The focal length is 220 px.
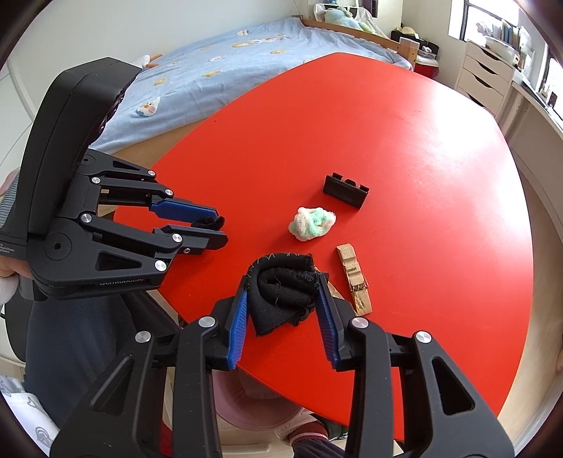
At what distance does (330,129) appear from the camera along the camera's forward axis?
0.848 feet

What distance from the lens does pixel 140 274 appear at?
0.093 metres

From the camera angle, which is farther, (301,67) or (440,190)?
(301,67)

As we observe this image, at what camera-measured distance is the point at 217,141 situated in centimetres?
26.2

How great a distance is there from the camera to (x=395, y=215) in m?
0.186

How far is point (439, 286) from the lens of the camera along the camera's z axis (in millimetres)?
146

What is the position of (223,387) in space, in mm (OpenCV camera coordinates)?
(-131, 362, 382)

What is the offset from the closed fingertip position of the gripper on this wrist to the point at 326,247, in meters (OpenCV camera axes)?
(0.036, -0.021, 0.046)

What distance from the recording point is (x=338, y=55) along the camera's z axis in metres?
0.462

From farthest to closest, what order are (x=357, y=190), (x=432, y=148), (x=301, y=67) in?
(x=301, y=67) → (x=432, y=148) → (x=357, y=190)

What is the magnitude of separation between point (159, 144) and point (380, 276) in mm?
668

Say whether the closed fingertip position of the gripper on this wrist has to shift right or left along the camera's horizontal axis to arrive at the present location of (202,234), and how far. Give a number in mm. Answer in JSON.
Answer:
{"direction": "left", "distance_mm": 58}

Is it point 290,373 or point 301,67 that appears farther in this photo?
point 301,67

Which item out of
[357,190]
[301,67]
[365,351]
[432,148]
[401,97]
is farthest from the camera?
[301,67]

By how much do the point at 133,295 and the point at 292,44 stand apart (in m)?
1.159

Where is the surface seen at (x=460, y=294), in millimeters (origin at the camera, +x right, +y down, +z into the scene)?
(162, 59, 138)

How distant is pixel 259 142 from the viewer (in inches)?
9.91

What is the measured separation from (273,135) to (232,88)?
1.358 ft

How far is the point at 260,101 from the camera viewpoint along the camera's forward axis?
311mm

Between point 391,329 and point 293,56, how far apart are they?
2.773ft

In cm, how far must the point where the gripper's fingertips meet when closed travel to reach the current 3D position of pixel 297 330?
4.1

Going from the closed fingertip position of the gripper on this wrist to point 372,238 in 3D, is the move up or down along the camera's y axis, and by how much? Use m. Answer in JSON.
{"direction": "up", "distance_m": 0.028}

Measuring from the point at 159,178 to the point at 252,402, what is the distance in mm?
532

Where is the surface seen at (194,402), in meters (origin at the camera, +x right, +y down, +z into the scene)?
(-0.023, 0.046, 0.040)

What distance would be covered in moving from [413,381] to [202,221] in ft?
0.580

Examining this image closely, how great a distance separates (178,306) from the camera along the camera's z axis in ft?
0.518

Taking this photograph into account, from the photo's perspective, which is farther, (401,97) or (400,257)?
(401,97)
